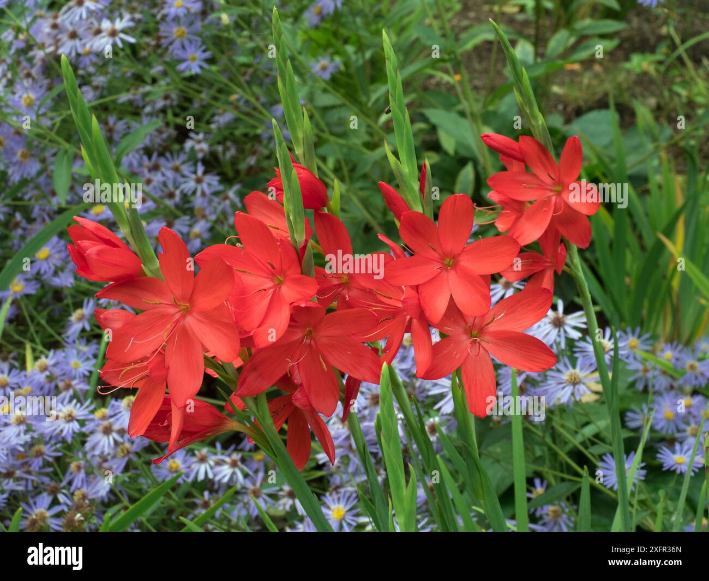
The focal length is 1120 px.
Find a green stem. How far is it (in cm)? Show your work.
Position in the image: (605, 385)
Opposite edges: (567, 240), (629, 530)
Size in the image = sqrt((629 - 567)**2 + (530 - 240)**2) = 297 px
True size ~ 12.4 cm
Distance = focal length * true size / size in the image = 1120 * 12.4 / 297 = 46.8 cm
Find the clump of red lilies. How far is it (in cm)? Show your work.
Position in the image: (332, 305)
Opposite edges: (108, 354), (587, 241)
Size in the image = sqrt((587 - 108)**2 + (354 - 241)**2) = 492 px
True size ~ 17.9 cm
Distance = focal length * true size / size in the image = 1120 * 17.9 / 492 = 40.7 cm
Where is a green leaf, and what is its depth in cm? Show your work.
Position in the image: (518, 464)
Opposite edges: (512, 367), (522, 531)
Size in the image = sqrt((522 - 512)**2 + (531 - 367)**2) = 164 px
True size ~ 7.7 cm
Distance = focal length * true size / size in the image = 1120 * 7.7 / 164 = 52.6 cm
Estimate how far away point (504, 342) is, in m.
0.423
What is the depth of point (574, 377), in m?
0.673
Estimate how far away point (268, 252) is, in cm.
40.3
